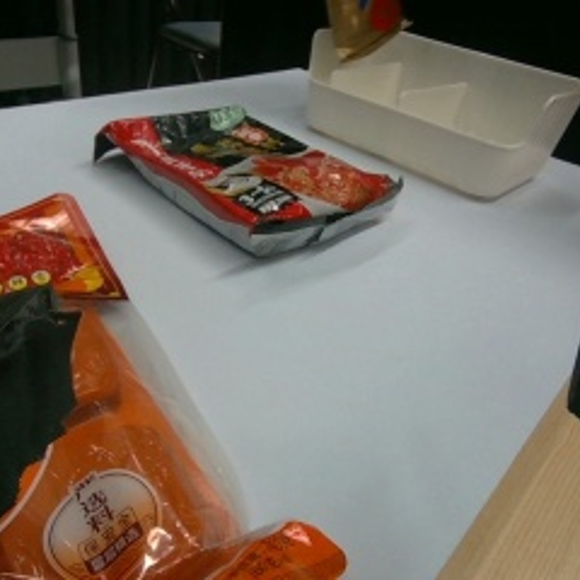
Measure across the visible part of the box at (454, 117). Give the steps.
Actual size ≈ 22.7 cm
Opposite edges: (310, 79), (553, 144)
Size in the image = sqrt((553 - 310)^2 + (144 - 79)^2) = 252 px
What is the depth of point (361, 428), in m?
0.227
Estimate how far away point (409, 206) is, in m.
0.422
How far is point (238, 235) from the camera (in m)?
0.316
